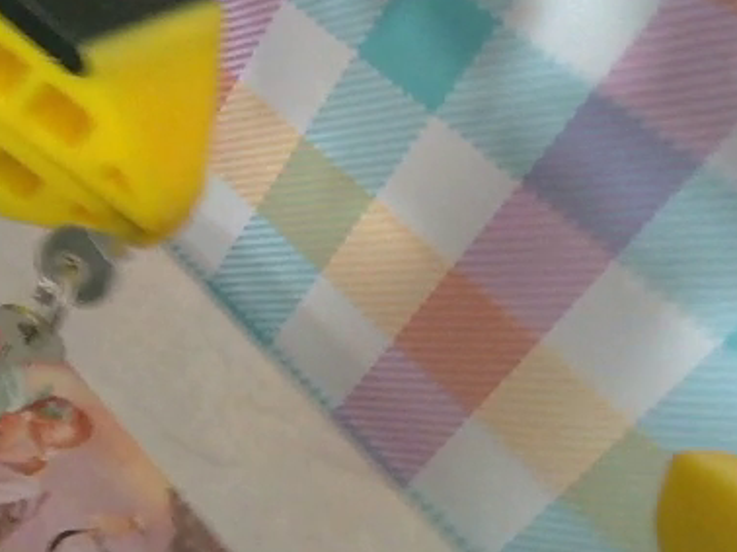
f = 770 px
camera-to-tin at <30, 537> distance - 33.5 cm
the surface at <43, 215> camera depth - 13.1 cm
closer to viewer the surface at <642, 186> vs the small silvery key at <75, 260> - the small silvery key at <75, 260>
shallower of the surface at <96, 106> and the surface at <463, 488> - the surface at <96, 106>
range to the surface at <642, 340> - 58.6 cm
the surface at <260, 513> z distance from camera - 54.6 cm
